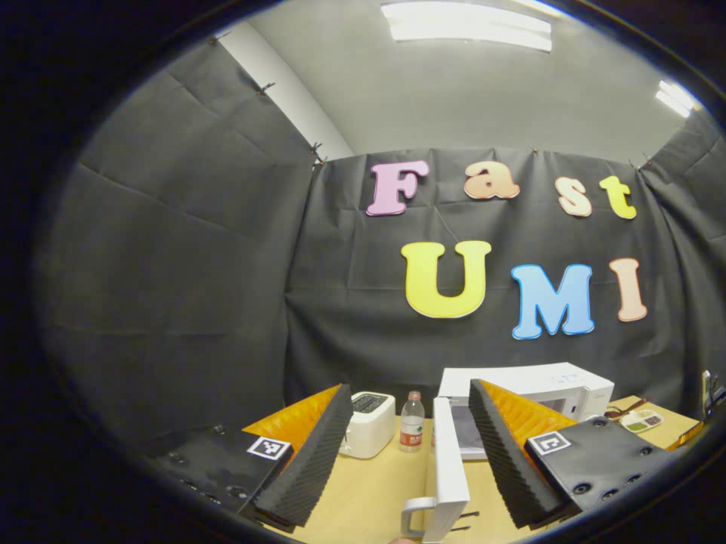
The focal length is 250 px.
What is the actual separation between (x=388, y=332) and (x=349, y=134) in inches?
101.50

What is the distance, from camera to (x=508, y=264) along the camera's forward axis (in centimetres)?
80.2

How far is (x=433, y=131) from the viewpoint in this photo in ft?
6.775

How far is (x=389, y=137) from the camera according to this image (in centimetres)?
231.7

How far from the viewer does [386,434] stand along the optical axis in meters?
0.544

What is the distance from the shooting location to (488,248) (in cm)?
83.6

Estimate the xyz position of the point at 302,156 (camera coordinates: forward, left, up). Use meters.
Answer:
(1.158, 0.358, 0.704)

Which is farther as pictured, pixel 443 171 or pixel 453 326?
pixel 443 171

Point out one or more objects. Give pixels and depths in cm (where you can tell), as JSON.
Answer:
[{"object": "white toaster", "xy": [370, 424], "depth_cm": 47.9}, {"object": "water bottle", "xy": [412, 424]}, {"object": "white microwave", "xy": [556, 381], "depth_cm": 38.8}]

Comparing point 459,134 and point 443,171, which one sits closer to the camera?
point 443,171

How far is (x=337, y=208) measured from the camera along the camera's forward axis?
3.745 ft

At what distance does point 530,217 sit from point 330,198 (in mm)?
961

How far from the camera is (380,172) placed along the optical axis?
117.9cm

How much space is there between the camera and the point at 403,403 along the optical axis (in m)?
0.752

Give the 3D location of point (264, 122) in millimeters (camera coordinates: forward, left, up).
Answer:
(867, 507, 786)

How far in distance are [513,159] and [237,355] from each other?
63.28 inches

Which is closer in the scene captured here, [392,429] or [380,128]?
[392,429]

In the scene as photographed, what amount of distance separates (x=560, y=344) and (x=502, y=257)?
45.4 cm
